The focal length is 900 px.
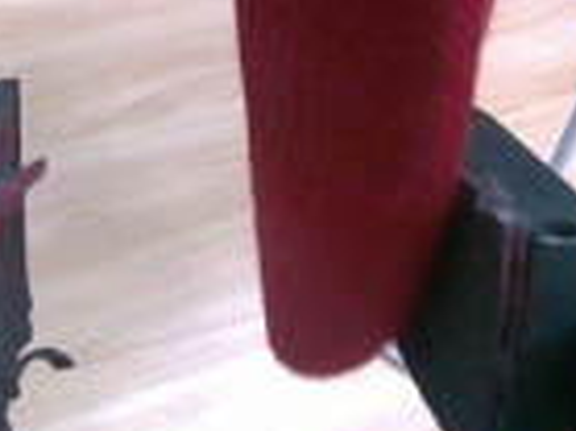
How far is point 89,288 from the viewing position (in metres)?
0.311

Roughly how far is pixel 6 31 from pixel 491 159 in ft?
1.235

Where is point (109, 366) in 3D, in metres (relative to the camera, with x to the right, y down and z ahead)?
(-0.058, 0.049, 0.289)

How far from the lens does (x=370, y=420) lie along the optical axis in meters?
0.300

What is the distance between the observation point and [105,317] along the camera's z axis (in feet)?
0.997

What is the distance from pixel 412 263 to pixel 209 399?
20.8cm

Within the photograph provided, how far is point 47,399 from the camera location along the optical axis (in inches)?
10.80

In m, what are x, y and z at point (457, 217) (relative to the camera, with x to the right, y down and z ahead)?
(0.016, 0.000, 0.090)

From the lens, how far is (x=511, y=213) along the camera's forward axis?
0.084m

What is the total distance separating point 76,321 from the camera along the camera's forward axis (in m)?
0.300

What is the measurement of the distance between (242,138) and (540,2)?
0.257m

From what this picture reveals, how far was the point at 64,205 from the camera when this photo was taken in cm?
34.1

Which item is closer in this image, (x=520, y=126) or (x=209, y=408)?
(x=209, y=408)

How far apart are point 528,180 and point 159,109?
1.064 ft

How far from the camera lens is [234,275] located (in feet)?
1.093

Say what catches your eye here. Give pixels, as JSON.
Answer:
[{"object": "red brim", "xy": [366, 6]}]
